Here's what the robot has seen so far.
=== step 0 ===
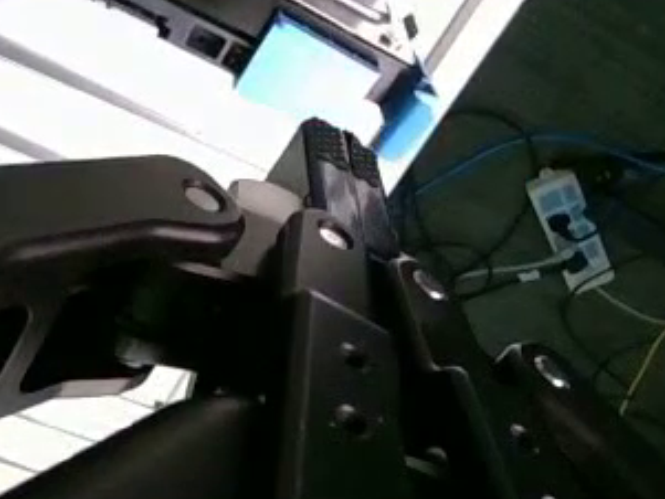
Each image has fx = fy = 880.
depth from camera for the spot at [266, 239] Around 12cm.
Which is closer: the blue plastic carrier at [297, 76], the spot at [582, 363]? Pretty sure it's the blue plastic carrier at [297, 76].
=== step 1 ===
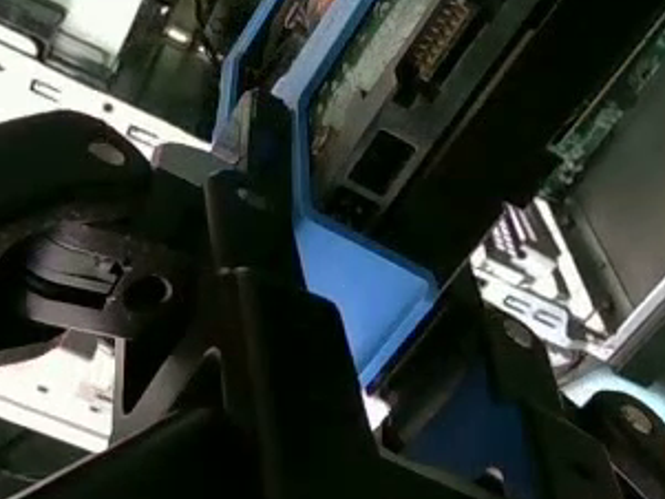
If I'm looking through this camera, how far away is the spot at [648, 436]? About 12cm.
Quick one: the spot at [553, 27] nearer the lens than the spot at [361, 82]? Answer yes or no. yes
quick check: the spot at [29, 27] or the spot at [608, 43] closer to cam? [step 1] It's the spot at [608, 43].
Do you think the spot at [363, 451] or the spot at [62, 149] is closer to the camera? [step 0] Looks like the spot at [363, 451].
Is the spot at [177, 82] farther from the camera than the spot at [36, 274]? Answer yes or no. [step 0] yes
